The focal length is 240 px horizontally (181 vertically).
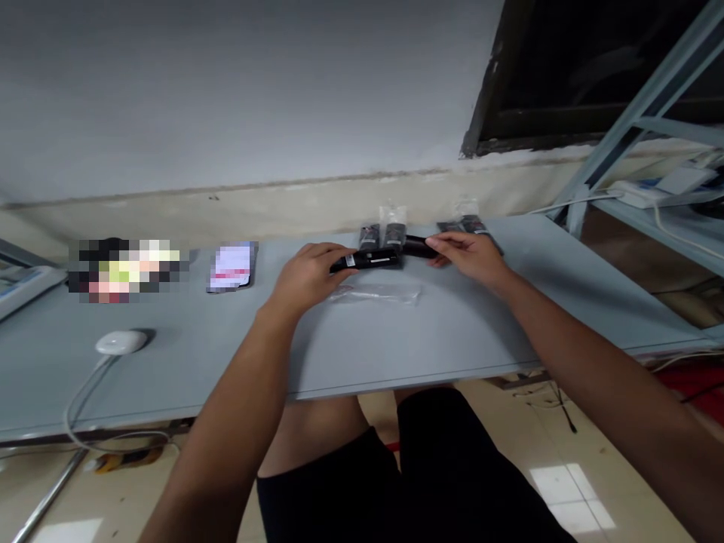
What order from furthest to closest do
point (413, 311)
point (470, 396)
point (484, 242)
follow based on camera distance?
point (470, 396), point (413, 311), point (484, 242)

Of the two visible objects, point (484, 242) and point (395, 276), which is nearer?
point (484, 242)

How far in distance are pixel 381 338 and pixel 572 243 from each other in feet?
1.53

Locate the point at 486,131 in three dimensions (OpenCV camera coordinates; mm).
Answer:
(250, -372, 464)

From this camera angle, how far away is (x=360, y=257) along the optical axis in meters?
0.39

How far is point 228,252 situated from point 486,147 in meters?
0.57

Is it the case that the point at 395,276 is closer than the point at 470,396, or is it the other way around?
the point at 395,276

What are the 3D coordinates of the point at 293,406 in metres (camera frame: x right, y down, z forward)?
(-0.094, 0.246, 0.342)

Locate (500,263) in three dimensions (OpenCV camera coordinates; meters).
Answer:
(0.193, -0.015, 0.326)

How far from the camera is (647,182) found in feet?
1.46

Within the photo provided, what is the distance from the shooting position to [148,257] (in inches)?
17.87

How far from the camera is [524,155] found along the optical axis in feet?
1.55

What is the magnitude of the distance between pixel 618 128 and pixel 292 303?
0.61 m

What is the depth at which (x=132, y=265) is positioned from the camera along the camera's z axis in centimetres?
44.0

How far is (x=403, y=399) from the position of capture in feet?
1.63

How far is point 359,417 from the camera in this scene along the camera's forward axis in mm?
395

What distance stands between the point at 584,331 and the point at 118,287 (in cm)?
68.4

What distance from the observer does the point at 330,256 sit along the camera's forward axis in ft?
1.11

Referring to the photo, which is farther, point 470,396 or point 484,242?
point 470,396

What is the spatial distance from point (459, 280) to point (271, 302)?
30.8 centimetres

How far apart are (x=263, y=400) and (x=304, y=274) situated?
18.4cm

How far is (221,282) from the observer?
44.7cm

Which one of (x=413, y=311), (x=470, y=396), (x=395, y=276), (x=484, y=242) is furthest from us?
(x=470, y=396)
